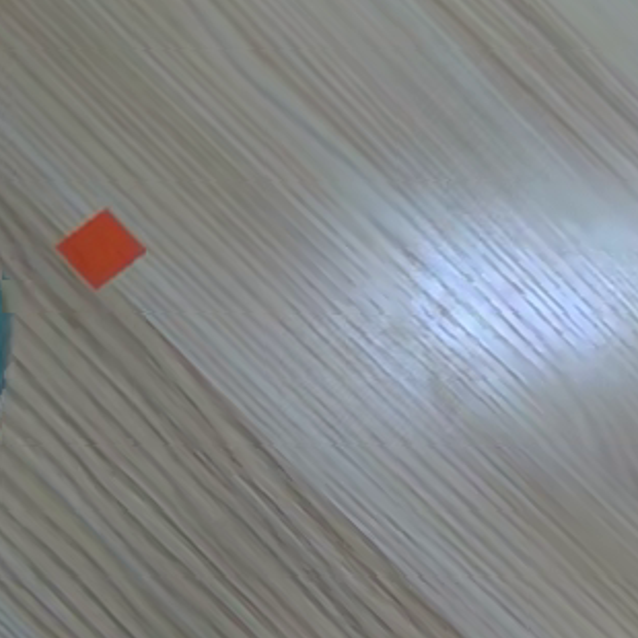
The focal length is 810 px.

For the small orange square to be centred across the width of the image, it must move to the right.
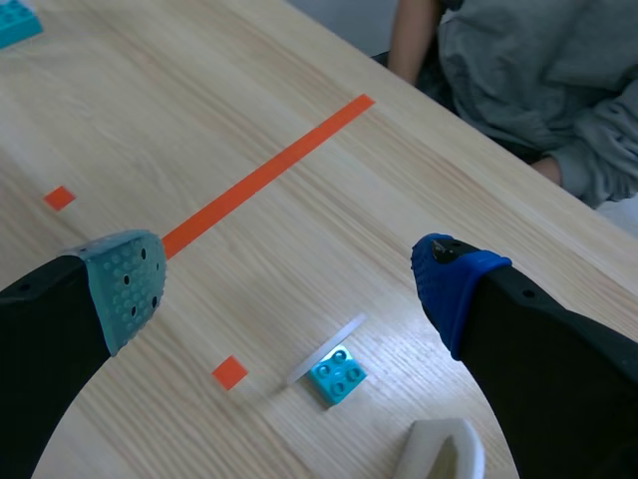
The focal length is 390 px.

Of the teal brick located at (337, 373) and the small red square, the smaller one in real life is the small red square.
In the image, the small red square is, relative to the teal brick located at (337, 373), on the left.
